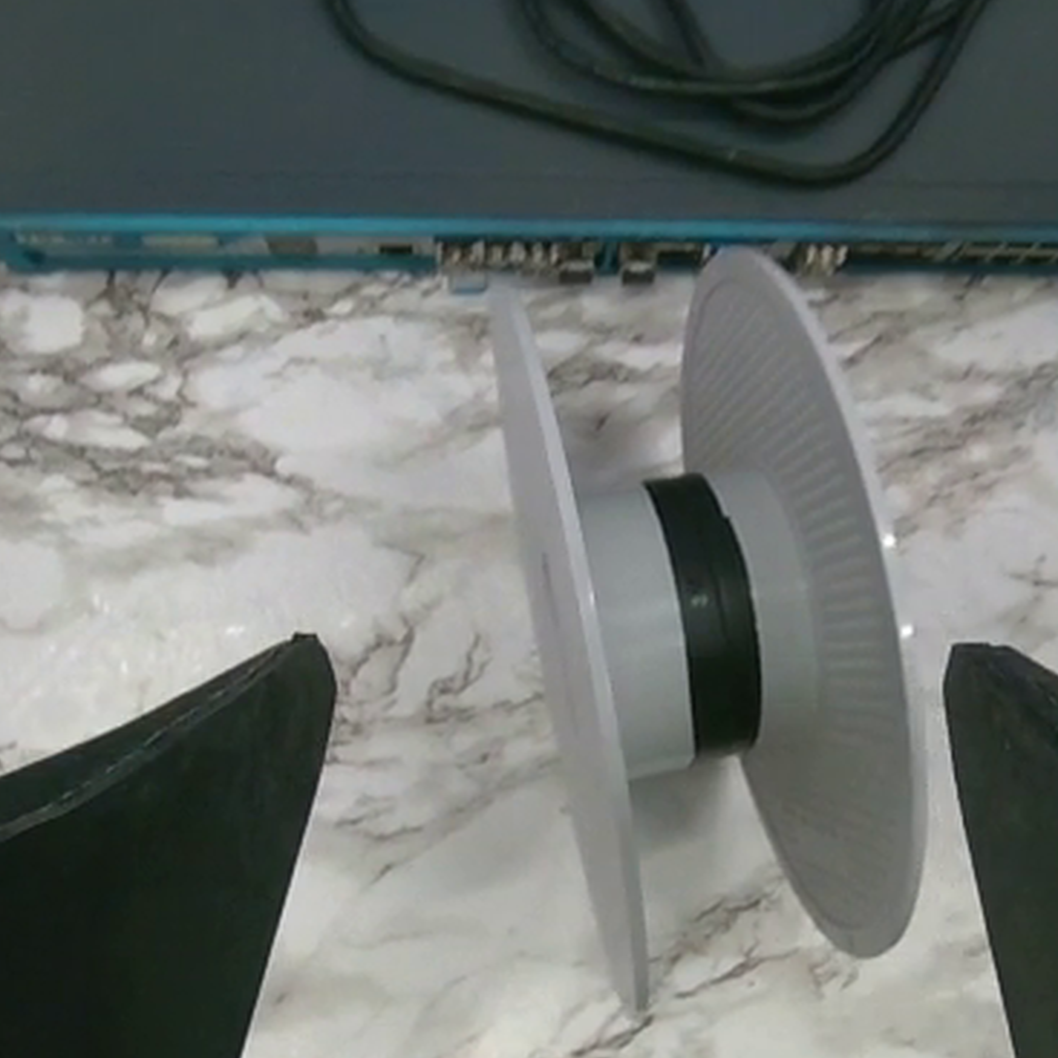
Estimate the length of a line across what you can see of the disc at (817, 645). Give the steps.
Physical span: about 17.7 cm
Endpoints: (742, 251), (876, 954)
Span in the image = sqrt((876 - 742)^2 + (954 - 251)^2) = 716 px
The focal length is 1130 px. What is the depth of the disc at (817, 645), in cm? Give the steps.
Depth = focal length * physical span / span in the image = 1130 * 17.7 / 716 = 27.9 cm
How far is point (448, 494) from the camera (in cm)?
41.5
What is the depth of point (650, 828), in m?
0.410
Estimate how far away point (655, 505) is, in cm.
29.0
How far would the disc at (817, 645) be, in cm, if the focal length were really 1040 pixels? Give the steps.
Depth = focal length * physical span / span in the image = 1040 * 17.7 / 716 = 25.7 cm
